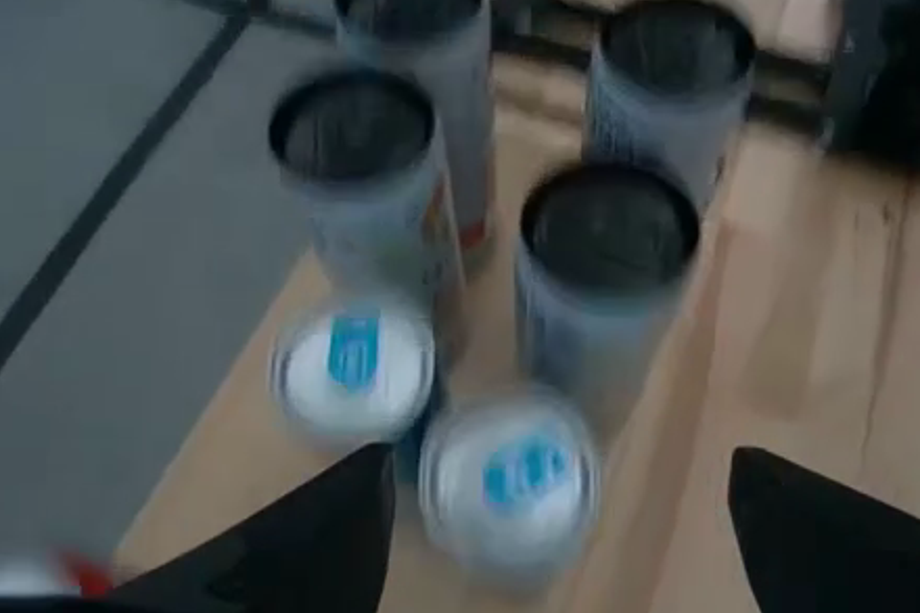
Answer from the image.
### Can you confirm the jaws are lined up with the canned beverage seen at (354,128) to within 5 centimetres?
No

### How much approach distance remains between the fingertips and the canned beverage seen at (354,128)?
13.5 centimetres

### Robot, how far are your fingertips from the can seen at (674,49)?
18.9 centimetres

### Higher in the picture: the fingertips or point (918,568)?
The fingertips

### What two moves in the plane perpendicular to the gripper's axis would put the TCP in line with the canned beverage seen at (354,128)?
6.4 centimetres left; 5.3 centimetres up

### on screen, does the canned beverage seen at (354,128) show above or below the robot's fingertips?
Above

